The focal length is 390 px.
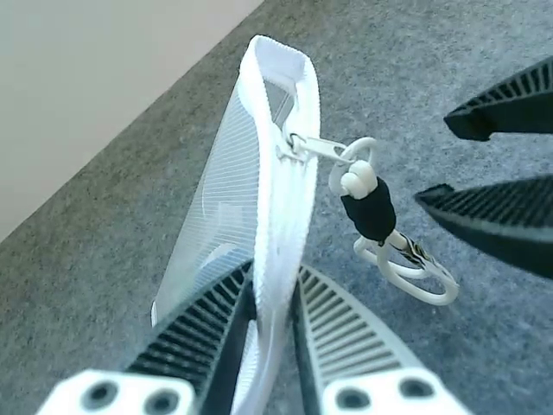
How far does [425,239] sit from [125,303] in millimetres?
266

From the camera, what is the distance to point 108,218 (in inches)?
17.42

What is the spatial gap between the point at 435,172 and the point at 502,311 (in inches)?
4.29

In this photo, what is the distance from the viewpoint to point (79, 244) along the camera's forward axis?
1.444 ft

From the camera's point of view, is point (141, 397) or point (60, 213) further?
point (60, 213)

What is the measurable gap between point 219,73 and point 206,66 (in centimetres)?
3.4

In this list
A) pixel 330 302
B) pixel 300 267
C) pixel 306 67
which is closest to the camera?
pixel 330 302

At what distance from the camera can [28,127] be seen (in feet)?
1.32

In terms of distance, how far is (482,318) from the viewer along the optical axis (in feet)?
0.74

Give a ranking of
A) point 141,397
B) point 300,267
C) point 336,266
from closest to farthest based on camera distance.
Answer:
point 141,397 < point 300,267 < point 336,266

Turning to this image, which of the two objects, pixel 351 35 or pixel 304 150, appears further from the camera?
pixel 351 35

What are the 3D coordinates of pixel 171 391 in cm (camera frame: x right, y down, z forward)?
(-2.1, 3.4, 7.8)

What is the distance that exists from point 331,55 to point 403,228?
23.1cm

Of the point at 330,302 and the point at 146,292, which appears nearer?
the point at 330,302

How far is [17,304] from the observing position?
0.43 m

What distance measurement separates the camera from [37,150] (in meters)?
0.42

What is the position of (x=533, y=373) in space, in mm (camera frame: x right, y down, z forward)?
(135, 81, 203)

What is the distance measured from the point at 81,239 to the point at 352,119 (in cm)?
32.4

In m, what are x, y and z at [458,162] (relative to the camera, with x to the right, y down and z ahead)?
(0.133, -0.041, 0.285)

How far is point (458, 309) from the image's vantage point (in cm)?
23.3

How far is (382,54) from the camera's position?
1.256 feet

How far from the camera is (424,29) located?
1.228ft

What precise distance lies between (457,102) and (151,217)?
306 millimetres
